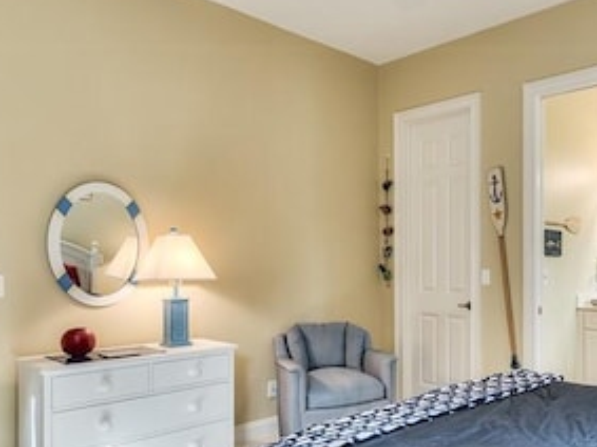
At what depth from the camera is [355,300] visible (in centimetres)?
475

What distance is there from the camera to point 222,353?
355 centimetres

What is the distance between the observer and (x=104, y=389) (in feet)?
10.4

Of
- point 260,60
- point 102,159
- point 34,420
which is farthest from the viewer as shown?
point 260,60

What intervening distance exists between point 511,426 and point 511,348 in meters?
2.21

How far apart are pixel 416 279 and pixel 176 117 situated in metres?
2.04

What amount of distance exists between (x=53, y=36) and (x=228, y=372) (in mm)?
1985

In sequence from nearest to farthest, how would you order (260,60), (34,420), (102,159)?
(34,420) < (102,159) < (260,60)

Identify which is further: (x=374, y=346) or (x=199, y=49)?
(x=374, y=346)

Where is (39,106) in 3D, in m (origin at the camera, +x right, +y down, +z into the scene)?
(-1.25, -0.58, 3.53)

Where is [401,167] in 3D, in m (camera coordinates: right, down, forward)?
(0.84, -0.44, 4.76)

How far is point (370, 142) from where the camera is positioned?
4.93m

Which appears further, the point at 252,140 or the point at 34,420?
the point at 252,140

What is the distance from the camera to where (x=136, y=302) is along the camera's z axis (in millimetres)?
3759

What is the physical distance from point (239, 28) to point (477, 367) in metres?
2.79

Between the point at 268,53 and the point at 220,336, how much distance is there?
1.94 m

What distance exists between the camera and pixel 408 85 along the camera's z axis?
472cm

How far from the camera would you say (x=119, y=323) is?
3694mm

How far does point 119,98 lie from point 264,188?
103 centimetres

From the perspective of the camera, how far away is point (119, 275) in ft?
12.1

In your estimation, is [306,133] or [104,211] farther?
[306,133]

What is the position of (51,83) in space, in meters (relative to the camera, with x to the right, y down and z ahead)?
(-1.21, -0.70, 3.57)

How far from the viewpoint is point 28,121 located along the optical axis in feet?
11.5
